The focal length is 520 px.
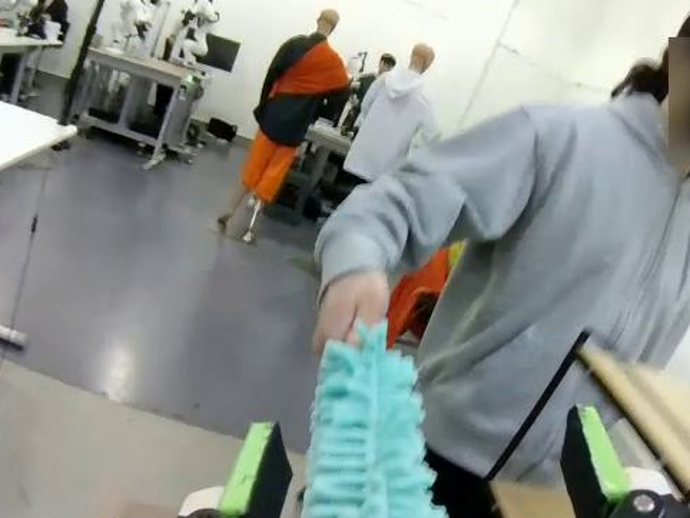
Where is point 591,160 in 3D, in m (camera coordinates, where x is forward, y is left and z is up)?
(0.631, -0.327, 0.133)

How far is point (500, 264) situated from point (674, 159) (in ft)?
0.991

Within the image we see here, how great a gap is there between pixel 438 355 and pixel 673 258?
39.1cm

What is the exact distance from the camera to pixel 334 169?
430.7cm

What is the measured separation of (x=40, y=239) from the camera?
242.0 cm

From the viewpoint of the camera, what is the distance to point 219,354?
220.2 cm

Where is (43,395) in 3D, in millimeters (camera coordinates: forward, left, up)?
(1567, 1064, -467)

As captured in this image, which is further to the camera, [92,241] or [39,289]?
[92,241]

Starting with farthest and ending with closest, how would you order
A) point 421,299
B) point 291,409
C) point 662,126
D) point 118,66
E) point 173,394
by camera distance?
1. point 118,66
2. point 421,299
3. point 291,409
4. point 173,394
5. point 662,126

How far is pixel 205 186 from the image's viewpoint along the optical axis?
400.1 cm

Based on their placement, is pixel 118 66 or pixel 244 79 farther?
pixel 244 79

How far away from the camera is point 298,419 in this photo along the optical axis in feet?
6.593

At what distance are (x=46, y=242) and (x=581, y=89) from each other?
527.0 centimetres

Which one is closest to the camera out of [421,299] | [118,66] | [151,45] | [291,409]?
[291,409]

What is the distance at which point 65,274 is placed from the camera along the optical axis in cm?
225.7

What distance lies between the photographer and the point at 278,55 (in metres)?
2.974

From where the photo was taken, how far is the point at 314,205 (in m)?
4.286

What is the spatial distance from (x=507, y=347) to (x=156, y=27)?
506.8 cm

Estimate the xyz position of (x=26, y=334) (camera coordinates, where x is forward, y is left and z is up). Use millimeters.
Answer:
(1787, 1275, -288)

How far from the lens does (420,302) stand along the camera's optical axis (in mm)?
2526

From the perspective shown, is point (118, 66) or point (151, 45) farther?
point (151, 45)

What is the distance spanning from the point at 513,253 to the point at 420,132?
2440 millimetres

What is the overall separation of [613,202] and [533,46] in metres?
5.471
